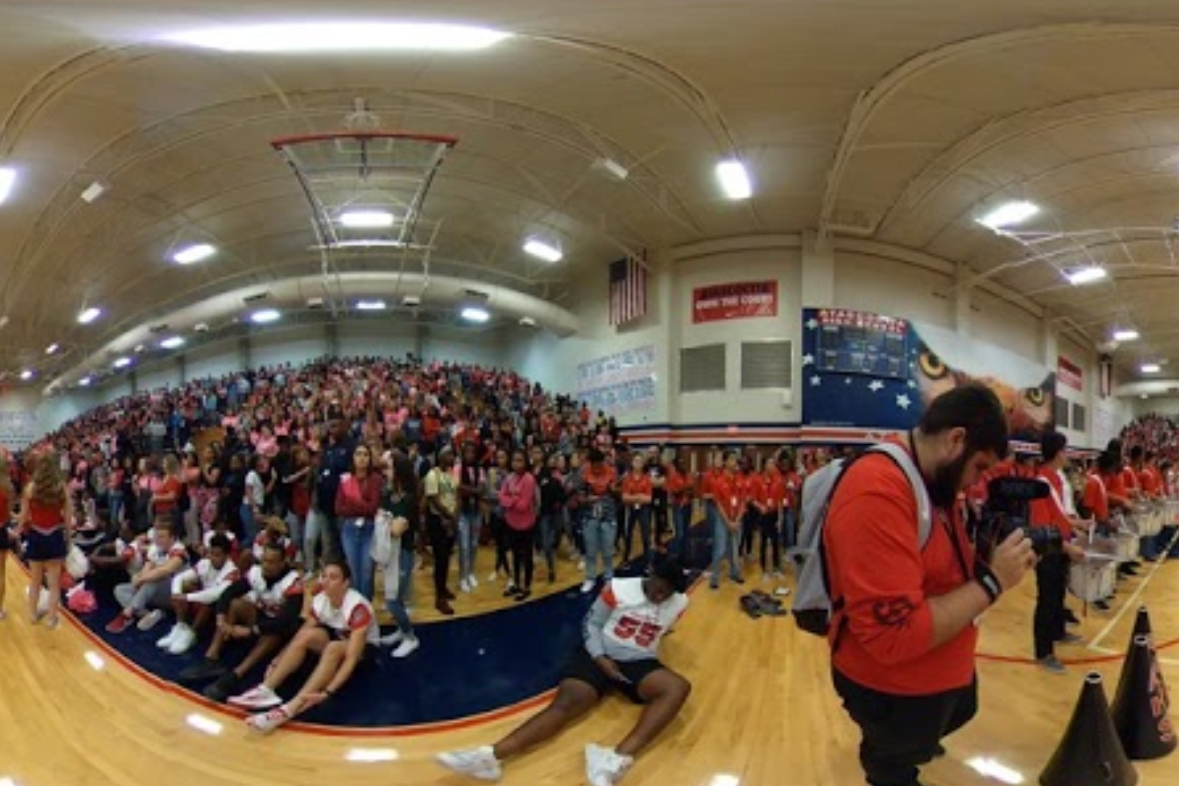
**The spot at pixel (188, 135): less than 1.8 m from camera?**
No.

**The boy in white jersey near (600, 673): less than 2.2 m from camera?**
No.

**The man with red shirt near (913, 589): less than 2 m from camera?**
No.

